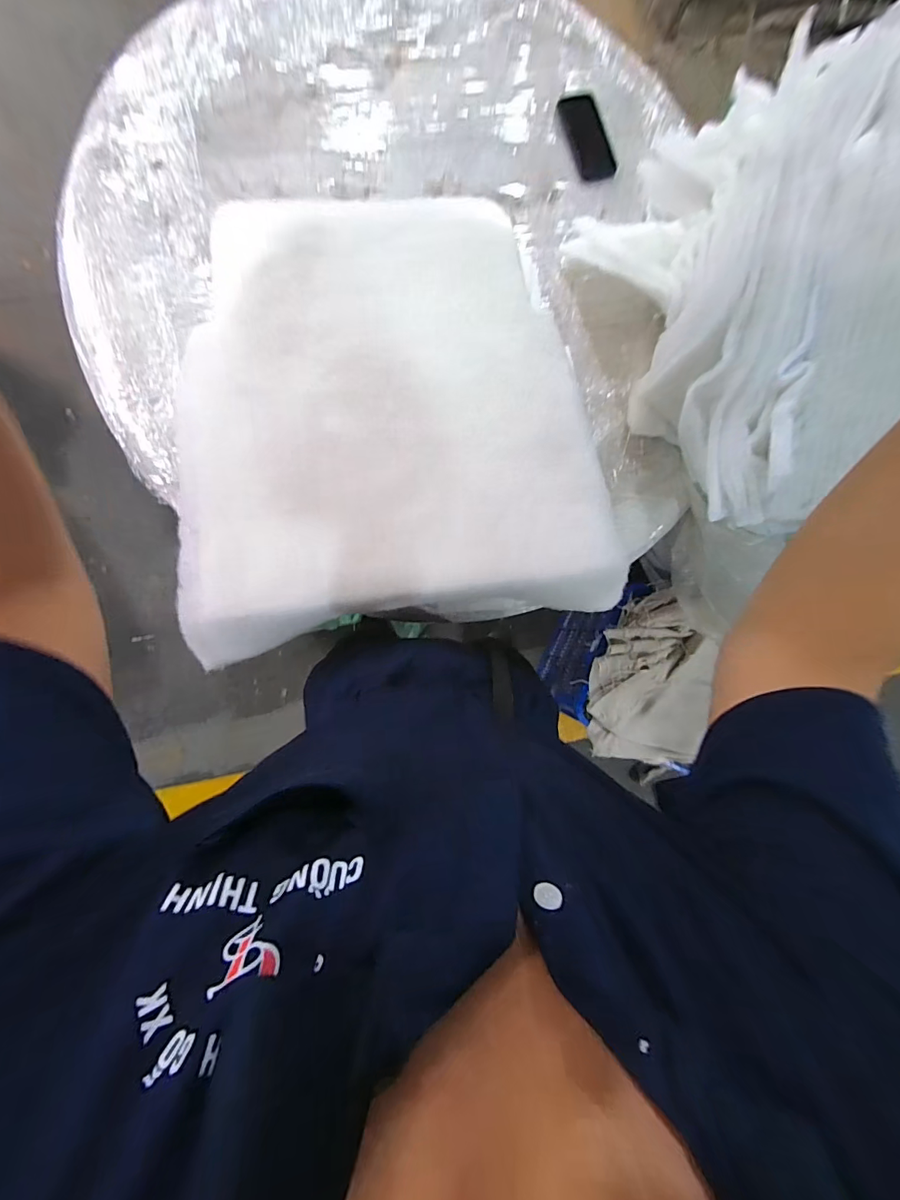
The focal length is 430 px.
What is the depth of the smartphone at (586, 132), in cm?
78.8
